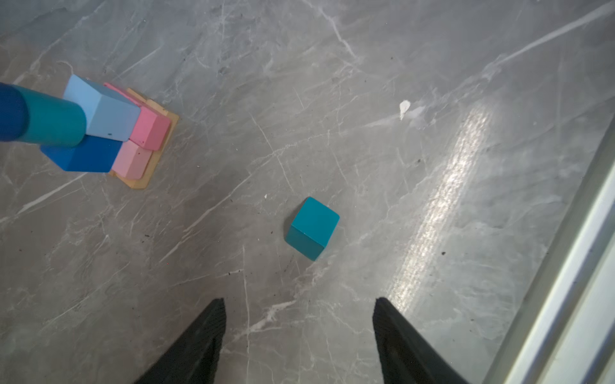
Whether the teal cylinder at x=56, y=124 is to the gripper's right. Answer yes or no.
No.
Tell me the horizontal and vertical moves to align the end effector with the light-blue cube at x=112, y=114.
0.134 meters left, 0.063 meters up.
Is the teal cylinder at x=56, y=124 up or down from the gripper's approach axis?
Up.
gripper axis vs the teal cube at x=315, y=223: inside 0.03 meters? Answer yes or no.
Yes.
